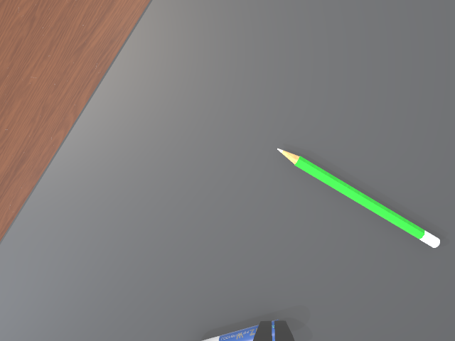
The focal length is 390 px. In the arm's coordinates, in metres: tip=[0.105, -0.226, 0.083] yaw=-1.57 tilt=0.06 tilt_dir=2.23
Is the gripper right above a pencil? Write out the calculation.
Pencil: pixel (362, 199)
Spot straight below the gripper: (277, 225)
Gap right in the picture ~ 0.058 m
Gap up in the picture ~ 0.019 m
Picture right, in the arm's axes = (cos(yaw), sin(yaw)) = (cos(-1.57), sin(-1.57)) = (0.001, -1.000)
Picture up, in the arm's axes = (-sin(yaw), cos(yaw)) = (1.000, 0.001)
Move = gap right * picture right + gap up * picture up = 0.058 * (0.001, -1.000) + 0.019 * (1.000, 0.001) = (0.019, -0.058) m
New position = tip + move = (0.105, -0.226) + (0.019, -0.058) = (0.124, -0.284) m
Distance to move = sqrt(0.019**2 + (-0.058)**2) = 0.061 m
Lined up (within 0.02 m)? 0.061 >= 0.02, so no
